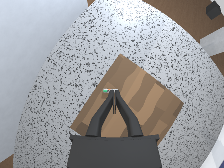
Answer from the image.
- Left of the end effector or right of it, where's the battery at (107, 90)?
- Left
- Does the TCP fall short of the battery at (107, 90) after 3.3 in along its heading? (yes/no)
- Yes
